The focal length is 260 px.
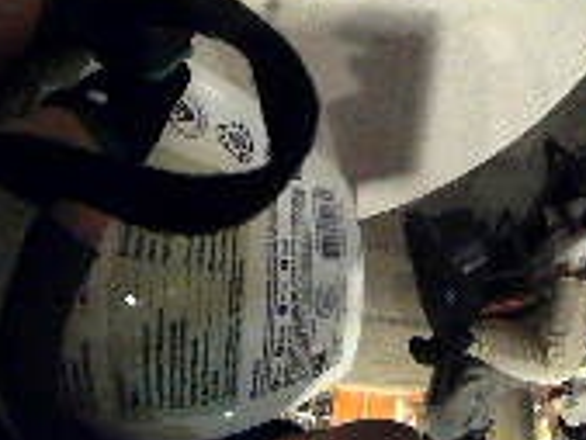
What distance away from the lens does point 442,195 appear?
0.933 meters

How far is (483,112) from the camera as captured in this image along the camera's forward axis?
10.1 cm

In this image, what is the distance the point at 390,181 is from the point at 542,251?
3.517 feet

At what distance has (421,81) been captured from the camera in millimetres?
100

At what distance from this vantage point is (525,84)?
0.081m

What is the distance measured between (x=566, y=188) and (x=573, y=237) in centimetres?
19.2

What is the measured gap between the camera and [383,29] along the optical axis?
88 millimetres

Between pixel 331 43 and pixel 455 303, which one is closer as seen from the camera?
pixel 331 43

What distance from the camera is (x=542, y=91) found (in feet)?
0.263

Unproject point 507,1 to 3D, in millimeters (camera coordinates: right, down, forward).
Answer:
(88, -86, 57)

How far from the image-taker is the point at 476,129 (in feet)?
0.361

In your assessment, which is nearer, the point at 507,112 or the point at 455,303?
the point at 507,112

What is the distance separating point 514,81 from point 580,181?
101.1 cm

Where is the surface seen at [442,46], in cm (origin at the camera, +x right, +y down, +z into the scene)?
(6.4, -7.4, 8.4)

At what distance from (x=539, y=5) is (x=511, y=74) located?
0.122 ft

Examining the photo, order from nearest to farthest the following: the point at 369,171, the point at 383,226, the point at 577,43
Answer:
the point at 577,43 → the point at 369,171 → the point at 383,226

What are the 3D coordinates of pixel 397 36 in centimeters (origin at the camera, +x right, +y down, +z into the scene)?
(4.3, -7.9, 8.8)

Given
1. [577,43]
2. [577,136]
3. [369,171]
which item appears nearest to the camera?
[577,43]

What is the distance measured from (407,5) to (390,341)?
172.3 centimetres

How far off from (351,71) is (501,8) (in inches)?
3.05

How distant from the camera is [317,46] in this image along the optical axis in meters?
0.103

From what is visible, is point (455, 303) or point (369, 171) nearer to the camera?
point (369, 171)

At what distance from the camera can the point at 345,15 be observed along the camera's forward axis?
0.289 ft
